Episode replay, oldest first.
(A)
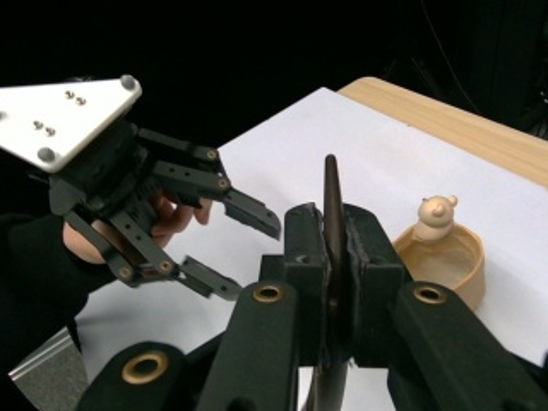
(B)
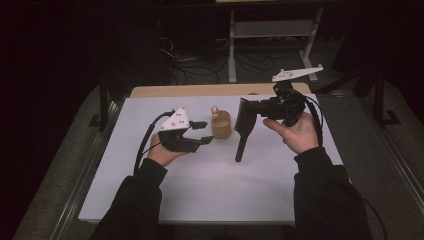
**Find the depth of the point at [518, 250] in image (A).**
The point at [518, 250] in image (A) has a depth from the camera of 34.9 cm.

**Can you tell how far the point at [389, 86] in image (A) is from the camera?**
The point at [389, 86] in image (A) lies at roughly 65.5 cm from the camera.

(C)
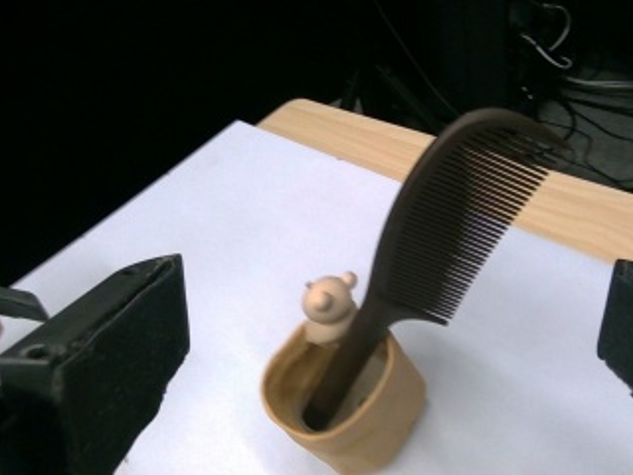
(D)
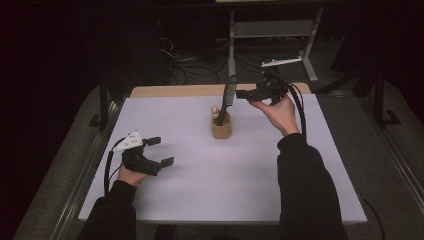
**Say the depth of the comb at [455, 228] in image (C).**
The comb at [455, 228] in image (C) sits 19.1 cm from the camera.

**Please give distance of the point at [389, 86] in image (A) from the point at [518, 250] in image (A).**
The vector from the point at [389, 86] in image (A) to the point at [518, 250] in image (A) has a length of 40.0 cm.

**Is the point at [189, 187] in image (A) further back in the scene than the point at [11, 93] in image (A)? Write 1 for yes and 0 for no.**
1

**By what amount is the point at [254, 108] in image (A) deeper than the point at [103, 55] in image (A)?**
Behind the point at [103, 55] in image (A), at a greater camera distance, sits the point at [254, 108] in image (A), by 29.4 cm.

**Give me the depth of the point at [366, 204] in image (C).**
Along the camera's viewing axis, the point at [366, 204] in image (C) is 41.7 cm out.

